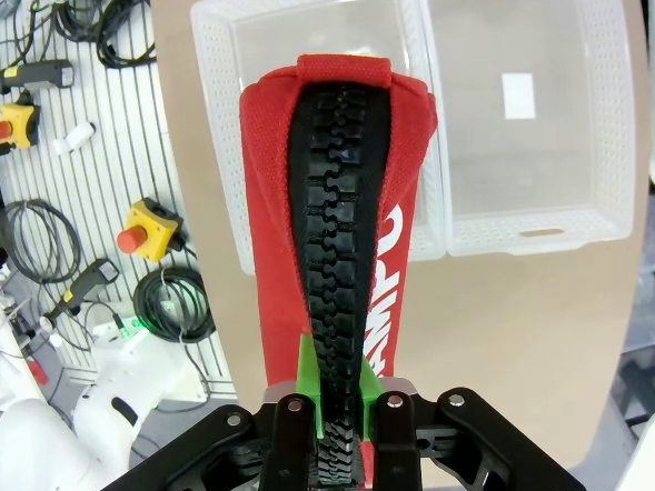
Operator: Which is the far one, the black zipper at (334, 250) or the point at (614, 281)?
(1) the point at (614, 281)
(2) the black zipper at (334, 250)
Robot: (1)
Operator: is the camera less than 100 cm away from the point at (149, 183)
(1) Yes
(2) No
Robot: (1)
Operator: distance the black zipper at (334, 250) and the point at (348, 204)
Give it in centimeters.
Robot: 1.2 cm.
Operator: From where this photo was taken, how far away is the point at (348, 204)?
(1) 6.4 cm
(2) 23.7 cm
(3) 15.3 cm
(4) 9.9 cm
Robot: (4)
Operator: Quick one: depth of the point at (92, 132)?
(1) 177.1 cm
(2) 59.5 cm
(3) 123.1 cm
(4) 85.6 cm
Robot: (2)
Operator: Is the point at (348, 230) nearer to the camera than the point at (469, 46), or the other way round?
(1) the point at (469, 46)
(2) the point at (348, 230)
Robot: (2)
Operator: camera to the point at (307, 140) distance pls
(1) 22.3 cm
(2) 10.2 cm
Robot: (2)
